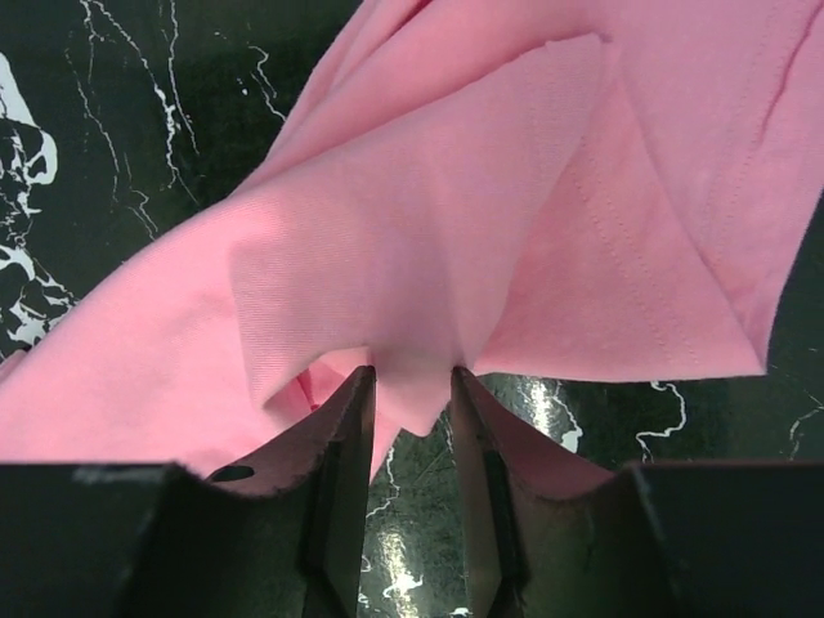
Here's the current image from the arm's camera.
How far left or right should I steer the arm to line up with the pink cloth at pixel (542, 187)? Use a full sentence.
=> Taken left-right from the claw, the pink cloth at pixel (542, 187) is located 3.9 cm right.
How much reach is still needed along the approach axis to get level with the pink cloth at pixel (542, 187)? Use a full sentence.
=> The forward offset of the pink cloth at pixel (542, 187) from the gripper's fingertips along the tool axis is 4.2 cm.
